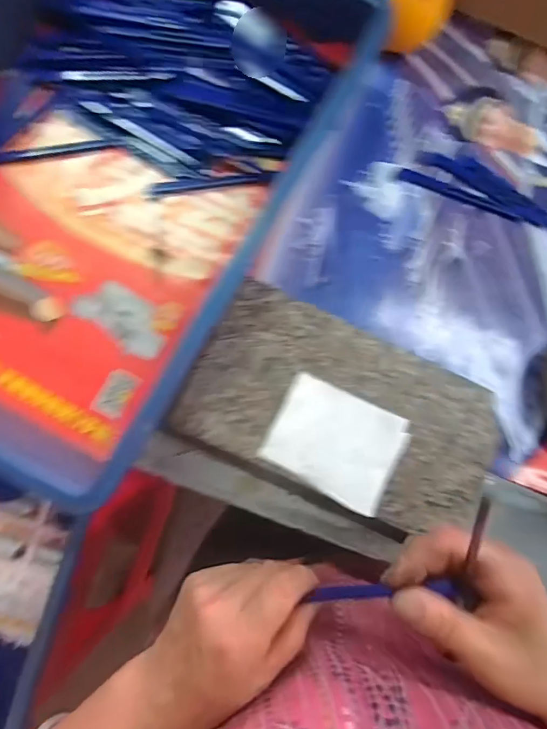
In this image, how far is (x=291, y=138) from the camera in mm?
355

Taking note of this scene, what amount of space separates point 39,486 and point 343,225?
1.016 ft

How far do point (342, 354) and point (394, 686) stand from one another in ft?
0.716

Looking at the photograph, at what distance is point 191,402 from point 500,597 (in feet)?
0.755

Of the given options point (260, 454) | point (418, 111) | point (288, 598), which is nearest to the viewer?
point (288, 598)

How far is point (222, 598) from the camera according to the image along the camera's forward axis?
240 millimetres

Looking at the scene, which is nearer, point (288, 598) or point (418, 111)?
point (288, 598)

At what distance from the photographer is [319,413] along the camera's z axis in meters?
0.324

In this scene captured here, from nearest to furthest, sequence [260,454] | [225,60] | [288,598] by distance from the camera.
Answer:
[288,598] < [260,454] < [225,60]

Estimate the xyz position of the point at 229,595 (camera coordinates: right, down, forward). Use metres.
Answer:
(-0.026, 0.134, 0.241)

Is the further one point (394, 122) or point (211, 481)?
point (394, 122)

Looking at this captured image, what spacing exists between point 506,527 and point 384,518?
11.8 centimetres

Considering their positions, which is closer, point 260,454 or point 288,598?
point 288,598

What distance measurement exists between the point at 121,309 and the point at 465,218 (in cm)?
31.5

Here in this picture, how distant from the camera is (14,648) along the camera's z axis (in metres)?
0.464

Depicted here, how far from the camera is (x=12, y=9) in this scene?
1.094ft

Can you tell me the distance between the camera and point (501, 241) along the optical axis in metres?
0.374

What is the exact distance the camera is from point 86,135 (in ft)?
1.178

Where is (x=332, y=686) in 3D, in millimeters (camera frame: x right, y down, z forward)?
(34, 188, 242)

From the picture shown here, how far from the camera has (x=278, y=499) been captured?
0.339 meters

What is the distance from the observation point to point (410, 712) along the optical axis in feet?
0.766

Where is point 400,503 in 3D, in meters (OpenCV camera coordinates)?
(0.098, 0.107, 0.321)

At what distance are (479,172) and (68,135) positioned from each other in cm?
36.5
